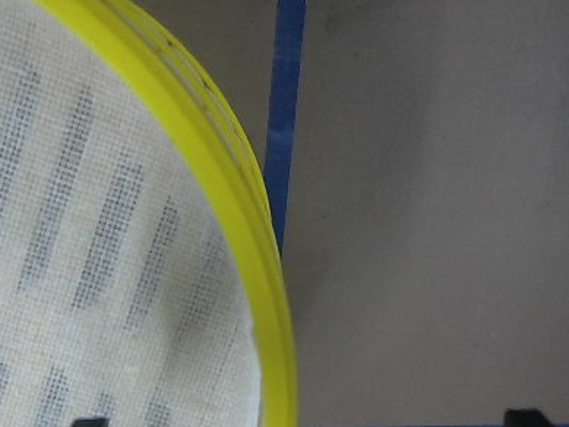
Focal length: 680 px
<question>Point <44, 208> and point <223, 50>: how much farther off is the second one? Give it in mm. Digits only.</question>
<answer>65</answer>
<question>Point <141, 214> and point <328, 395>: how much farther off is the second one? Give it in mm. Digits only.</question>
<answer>126</answer>
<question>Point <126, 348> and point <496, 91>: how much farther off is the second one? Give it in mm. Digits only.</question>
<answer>86</answer>
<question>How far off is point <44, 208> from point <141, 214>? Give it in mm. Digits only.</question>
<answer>25</answer>
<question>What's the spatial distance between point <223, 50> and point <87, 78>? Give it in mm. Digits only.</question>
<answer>80</answer>
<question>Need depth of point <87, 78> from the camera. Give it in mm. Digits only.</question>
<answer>167</answer>
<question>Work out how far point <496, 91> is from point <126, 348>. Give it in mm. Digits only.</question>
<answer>169</answer>
